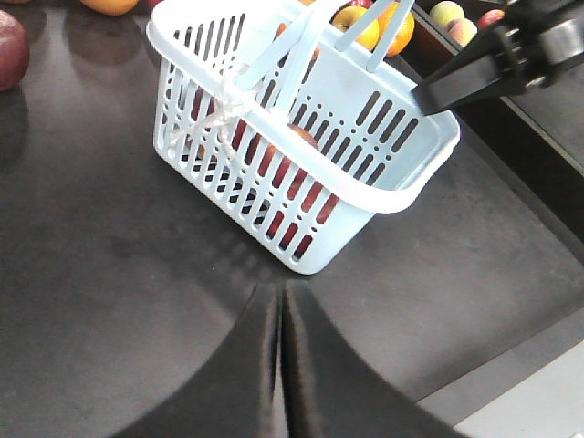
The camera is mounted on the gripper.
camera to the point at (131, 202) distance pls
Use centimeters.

43.1 centimeters.

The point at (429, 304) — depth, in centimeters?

48.1 centimeters.

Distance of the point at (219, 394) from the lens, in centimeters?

7.0 centimeters.

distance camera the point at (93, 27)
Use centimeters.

59.8 centimeters.

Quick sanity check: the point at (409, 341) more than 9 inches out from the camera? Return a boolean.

True

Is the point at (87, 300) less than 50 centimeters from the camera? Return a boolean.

True

